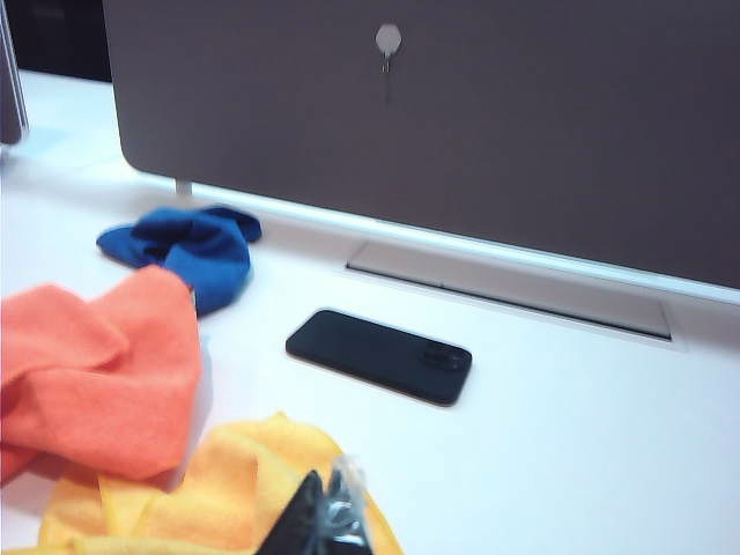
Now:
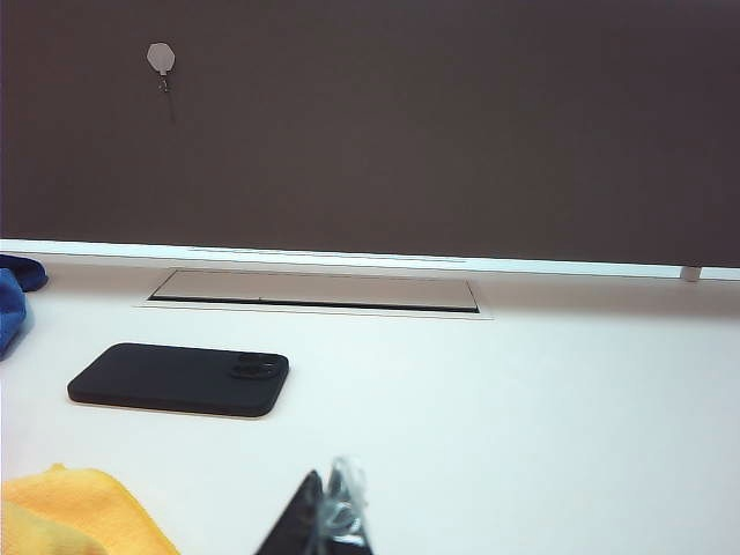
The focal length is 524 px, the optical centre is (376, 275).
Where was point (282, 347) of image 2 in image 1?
[464, 340]
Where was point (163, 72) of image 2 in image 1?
[388, 54]
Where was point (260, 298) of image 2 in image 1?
[442, 284]
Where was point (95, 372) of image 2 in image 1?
[306, 333]
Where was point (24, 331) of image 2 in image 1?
[247, 282]
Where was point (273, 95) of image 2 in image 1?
[489, 85]
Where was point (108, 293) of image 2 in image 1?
[310, 255]
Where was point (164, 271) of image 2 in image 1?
[355, 241]
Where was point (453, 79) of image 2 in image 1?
[692, 84]
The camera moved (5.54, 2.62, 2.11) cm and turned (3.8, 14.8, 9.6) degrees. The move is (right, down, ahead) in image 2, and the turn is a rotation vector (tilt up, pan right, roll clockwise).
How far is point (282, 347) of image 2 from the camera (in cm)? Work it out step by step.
Match in image 1: (464, 340)
Lens distortion: small
Corrected for the turn = (464, 340) rotated by (-3.8, -14.8, -9.6) degrees = (341, 370)
Shift in x = 341 − 282 = 59 px
Pixels from centre = 341 − 376 = -35 px
Depth = (focal length × move right − pixels from centre × move ahead) / shift = (524 × 5.54 − (-35) × 2.11) / 59 = (2902.96 − (-73.85)) / 59 = 2976.81 / 59 = 50.5 cm
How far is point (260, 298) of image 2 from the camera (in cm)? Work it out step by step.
Match in image 1: (442, 284)
Lens distortion: small
Corrected for the turn = (442, 284) rotated by (-3.8, -14.8, -9.6) degrees = (310, 319)
Shift in x = 310 − 260 = 50 px
Pixels from centre = 310 − 376 = -66 px
Depth = (focal length × move right − pixels from centre × move ahead) / shift = (524 × 5.54 − (-66) × 2.11) / 50 = (2902.96 − (-139.26)) / 50 = 3042.22 / 50 = 60.8 cm
